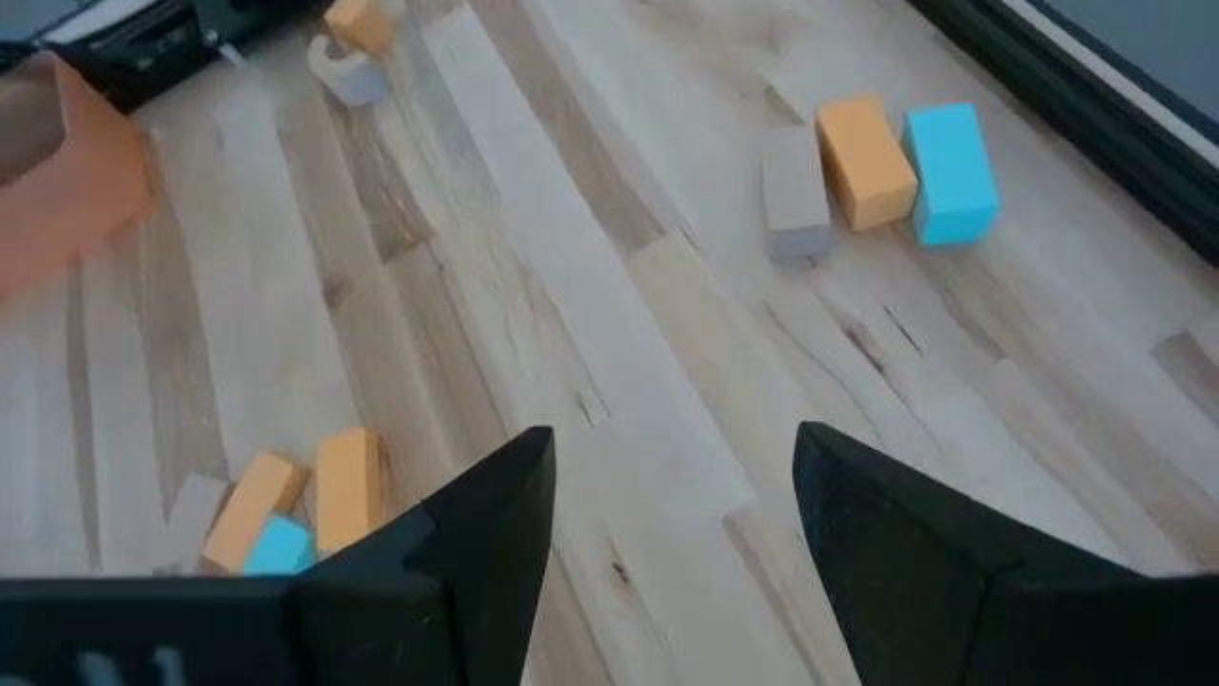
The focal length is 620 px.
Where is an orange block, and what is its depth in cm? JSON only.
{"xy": [869, 172], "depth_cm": 29.9}
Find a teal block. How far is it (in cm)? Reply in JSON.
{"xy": [941, 140], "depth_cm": 29.7}
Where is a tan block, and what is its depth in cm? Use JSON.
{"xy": [349, 450], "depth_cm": 33.1}
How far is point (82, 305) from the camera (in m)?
0.448
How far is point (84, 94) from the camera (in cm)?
45.5
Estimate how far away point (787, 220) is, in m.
0.302
